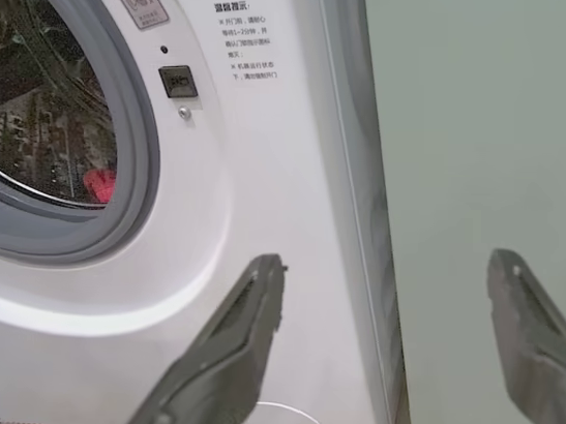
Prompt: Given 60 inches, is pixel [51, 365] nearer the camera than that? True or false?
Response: True.

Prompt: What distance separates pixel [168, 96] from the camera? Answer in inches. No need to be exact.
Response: About 15 inches.

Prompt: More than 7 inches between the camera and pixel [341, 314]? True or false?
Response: True.

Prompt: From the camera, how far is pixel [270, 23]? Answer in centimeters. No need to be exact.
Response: About 30 centimeters.

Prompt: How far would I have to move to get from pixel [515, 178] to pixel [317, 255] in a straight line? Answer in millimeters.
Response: About 161 millimeters.

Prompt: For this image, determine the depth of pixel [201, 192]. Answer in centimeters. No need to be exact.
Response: About 42 centimeters.

